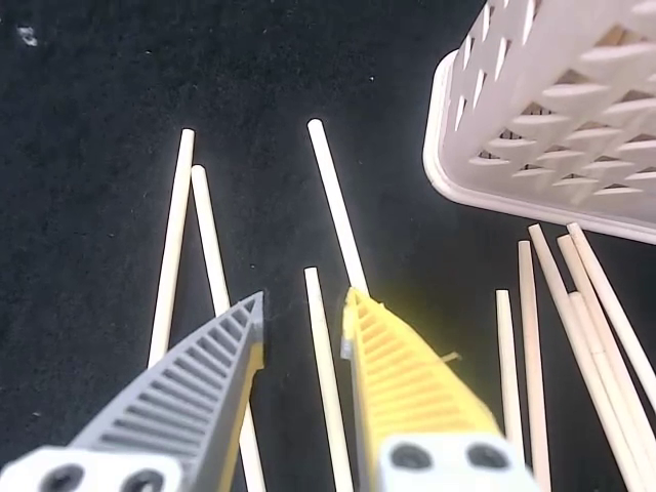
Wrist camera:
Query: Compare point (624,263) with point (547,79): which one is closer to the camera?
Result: point (547,79)
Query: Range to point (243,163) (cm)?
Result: 18.5 centimetres
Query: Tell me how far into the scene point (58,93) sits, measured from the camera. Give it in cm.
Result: 18.5 centimetres
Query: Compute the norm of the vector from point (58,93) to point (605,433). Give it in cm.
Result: 24.6 centimetres
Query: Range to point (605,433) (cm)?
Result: 17.2 centimetres
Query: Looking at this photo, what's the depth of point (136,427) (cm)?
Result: 7.8 centimetres
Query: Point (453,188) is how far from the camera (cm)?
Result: 18.3 centimetres
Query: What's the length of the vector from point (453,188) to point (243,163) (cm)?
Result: 8.3 centimetres
